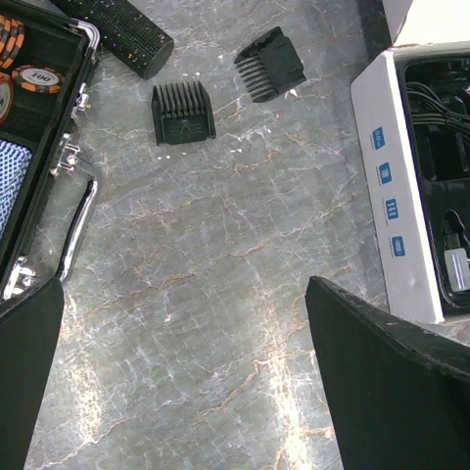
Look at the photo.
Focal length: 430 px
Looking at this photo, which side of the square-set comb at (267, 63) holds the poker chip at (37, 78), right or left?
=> left
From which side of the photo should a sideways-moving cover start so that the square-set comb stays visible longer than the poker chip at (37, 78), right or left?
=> left
